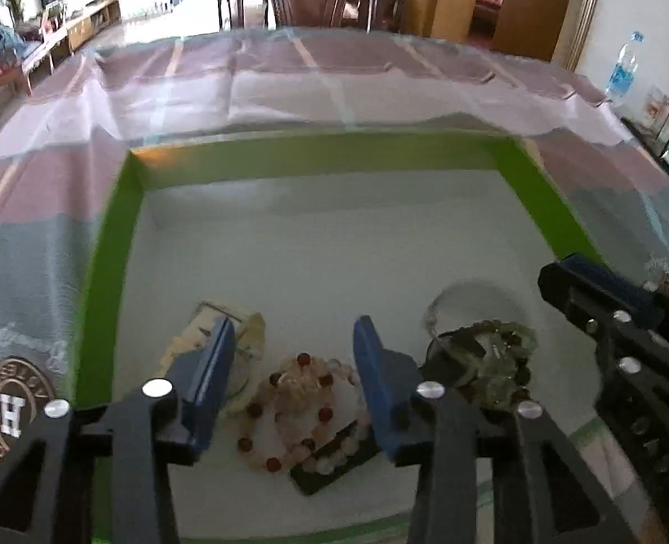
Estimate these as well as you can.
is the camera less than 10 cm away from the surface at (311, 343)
No.

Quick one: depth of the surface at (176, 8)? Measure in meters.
Around 3.130 m.

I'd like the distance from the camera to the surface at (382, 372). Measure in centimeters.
Around 9.3 cm.

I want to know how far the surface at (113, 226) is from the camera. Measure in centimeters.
Around 14.8 cm.

